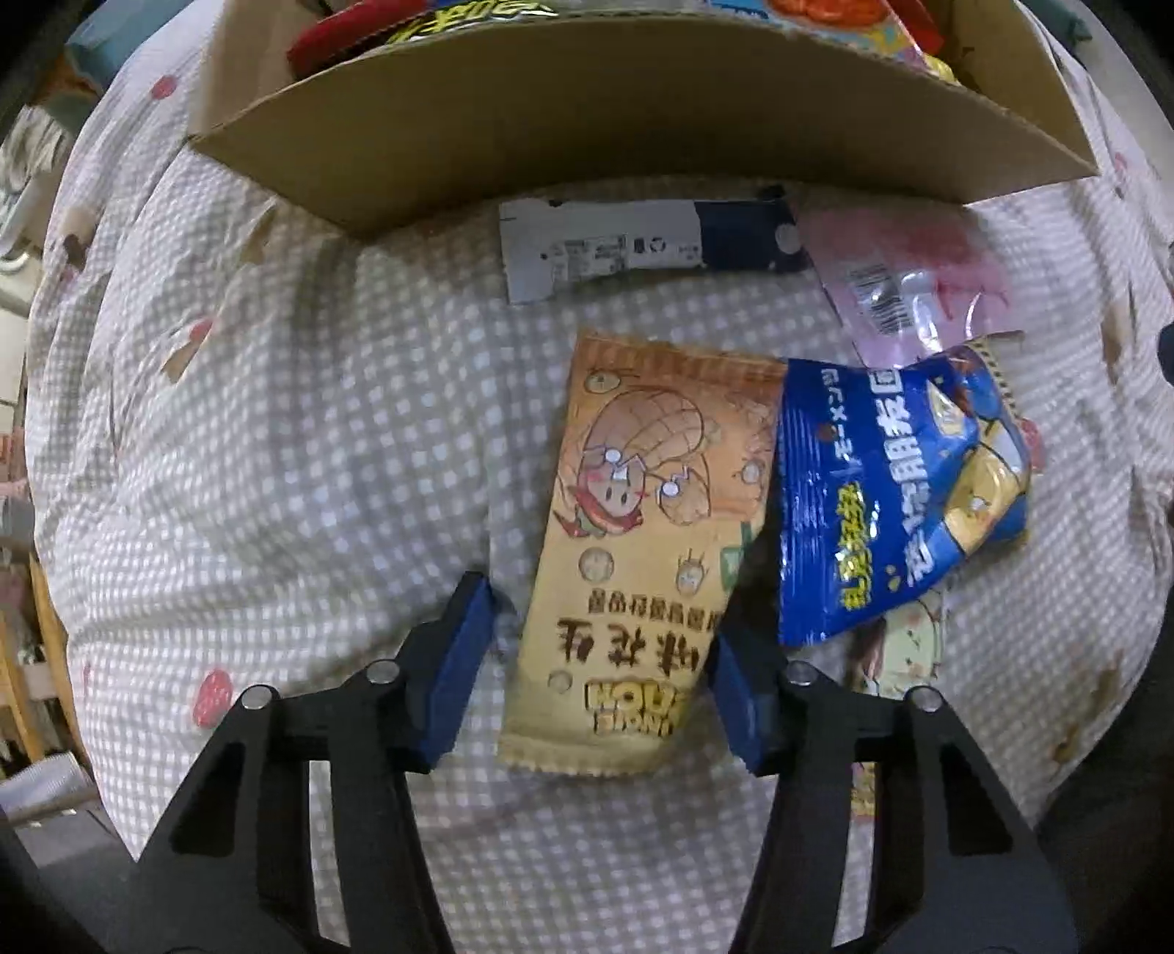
Prompt: If x runs from the photo's left edge rightward, is the tan peanut packet at (658, 505)'s x minus the pink pouch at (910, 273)'s x positive?
1. yes 2. no
Response: 2.

Prompt: Sweeping the gripper from the image's left edge toward its right edge, which object does it meet first, the tan peanut packet at (658, 505) or the pink pouch?
1. the tan peanut packet 2. the pink pouch
Response: 1.

Prompt: Suppose a robot drags the blue snack bag at (907, 468) a little to the left. Relative to the image, is that away from the centre or toward the centre?
1. away from the centre 2. toward the centre
Response: 2.

Prompt: If you cut the photo in half but wanted to keep the blue snack bag at (907, 468), which half would you keep, left or right?
1. left 2. right
Response: 2.

